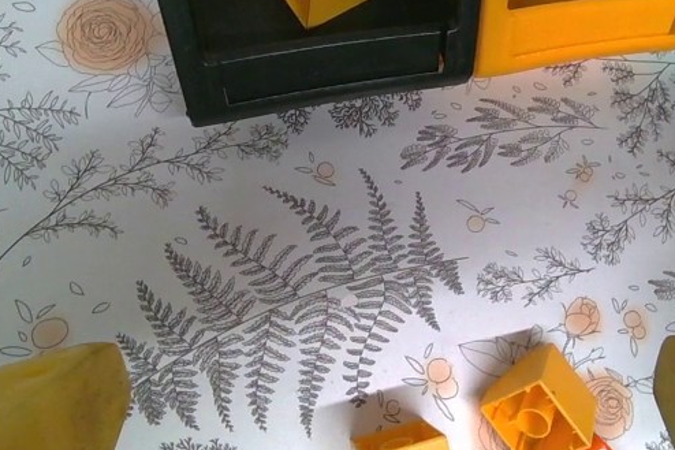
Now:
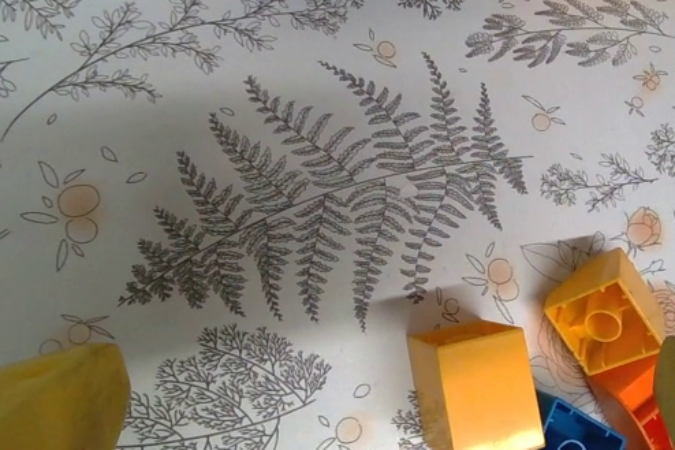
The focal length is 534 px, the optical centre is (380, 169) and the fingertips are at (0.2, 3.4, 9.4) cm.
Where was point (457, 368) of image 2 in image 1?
out of view
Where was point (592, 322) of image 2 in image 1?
[525, 418]
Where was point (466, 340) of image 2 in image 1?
[393, 449]
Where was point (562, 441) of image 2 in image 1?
out of view
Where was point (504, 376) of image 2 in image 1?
out of view
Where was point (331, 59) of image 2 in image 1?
[274, 184]
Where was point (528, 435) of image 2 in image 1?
out of view
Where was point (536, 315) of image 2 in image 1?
[475, 411]
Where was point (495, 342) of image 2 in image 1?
out of view
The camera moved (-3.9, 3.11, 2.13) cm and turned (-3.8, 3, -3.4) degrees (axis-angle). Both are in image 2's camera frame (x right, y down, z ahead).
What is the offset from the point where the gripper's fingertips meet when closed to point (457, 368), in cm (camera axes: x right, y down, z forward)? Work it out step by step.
Match in image 1: out of view, so can't triangulate
Depth by eye ≈ 16.8 cm
Right of the camera = (x − centre x) × depth ÷ focal length = (457 − 380) × 16.8 ÷ 534 = 2.4 cm
Down from the camera = (y − centre y) × depth ÷ focal length = (368 − 169) × 16.8 ÷ 534 = 6.3 cm
From the fingertips = (right, down, depth) − fingertips = (2.4, 6.3, 16.8) − (0.2, 3.4, 9.4) = (2.2, 2.9, 7.4) cm
Between the fingers? no
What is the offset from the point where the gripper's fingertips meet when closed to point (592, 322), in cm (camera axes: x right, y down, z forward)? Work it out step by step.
Match in image 1: (525, 418)
Lens distortion: small
Without the rotation = (525, 418) rotated by (3.8, -3, 3.4) degrees = (478, 380)
Shift in x = 478 − 592 = -114 px
Pixels from centre = 478 − 380 = 98 px
Depth = (focal length × move right − pixels from centre × move ahead) ÷ shift = (534 × (-3.9) − 98 × 2.13) ÷ (-114) = (-2082.6 − 208.74) ÷ (-114) = -2291.34 ÷ (-114) = 20.1 cm
Right of the camera = (x − centre x) × depth ÷ focal length = (592 − 380) × 20.1 ÷ 534 = 8.0 cm
Down from the camera = (y − centre y) × depth ÷ focal length = (322 − 169) × 20.1 ÷ 534 = 5.8 cm
From the fingertips = (right, down, depth) − fingertips = (8.0, 5.8, 20.1) − (0.2, 3.4, 9.4) = (7.8, 2.4, 10.7) cm
Between the fingers? no
